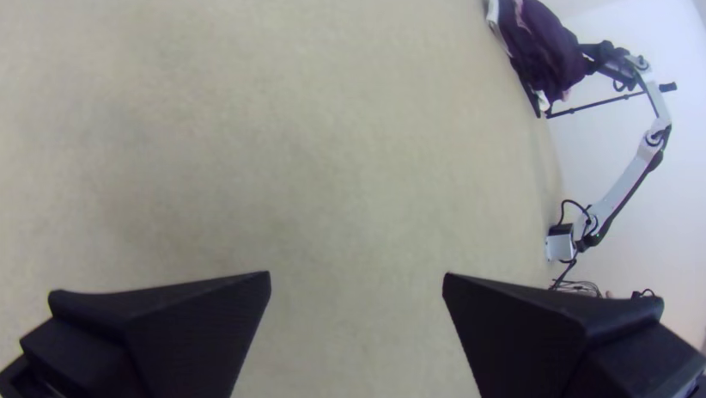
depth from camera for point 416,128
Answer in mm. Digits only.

296

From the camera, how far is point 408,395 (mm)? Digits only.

239

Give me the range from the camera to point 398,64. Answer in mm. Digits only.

297

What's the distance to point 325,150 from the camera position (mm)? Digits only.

224

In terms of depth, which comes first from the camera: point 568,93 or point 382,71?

point 382,71

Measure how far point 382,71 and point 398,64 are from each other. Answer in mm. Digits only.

32

